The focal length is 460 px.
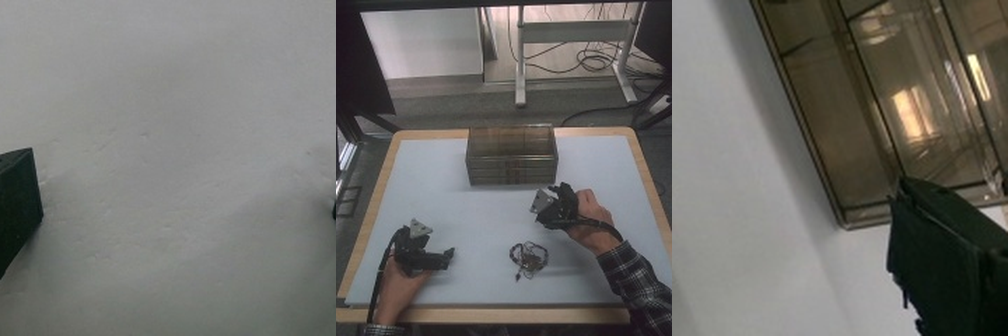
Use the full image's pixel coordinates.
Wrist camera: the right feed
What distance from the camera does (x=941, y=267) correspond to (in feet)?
0.284

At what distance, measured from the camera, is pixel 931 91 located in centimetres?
17.5

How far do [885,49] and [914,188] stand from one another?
9.0 cm

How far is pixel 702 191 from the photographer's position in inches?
6.14

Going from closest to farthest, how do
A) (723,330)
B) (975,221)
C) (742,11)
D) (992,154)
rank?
(975,221) → (723,330) → (992,154) → (742,11)

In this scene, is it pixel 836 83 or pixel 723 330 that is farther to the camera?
pixel 836 83

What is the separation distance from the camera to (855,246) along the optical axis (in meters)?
0.219

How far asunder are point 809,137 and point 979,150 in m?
0.068

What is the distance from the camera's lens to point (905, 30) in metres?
0.172

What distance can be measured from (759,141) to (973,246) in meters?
0.121

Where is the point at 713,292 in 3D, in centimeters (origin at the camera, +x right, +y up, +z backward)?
(-4.3, -4.3, -15.0)

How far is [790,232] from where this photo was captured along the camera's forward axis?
0.613 feet

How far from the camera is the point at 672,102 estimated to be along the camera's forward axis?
15.5cm

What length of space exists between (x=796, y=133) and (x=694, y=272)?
0.081m

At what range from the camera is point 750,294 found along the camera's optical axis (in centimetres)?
16.3

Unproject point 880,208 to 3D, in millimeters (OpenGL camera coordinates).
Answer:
(16, -17, -199)

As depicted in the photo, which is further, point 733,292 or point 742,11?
point 742,11

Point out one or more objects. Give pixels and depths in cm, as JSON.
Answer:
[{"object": "drawer box", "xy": [964, 68], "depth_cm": 16.7}]
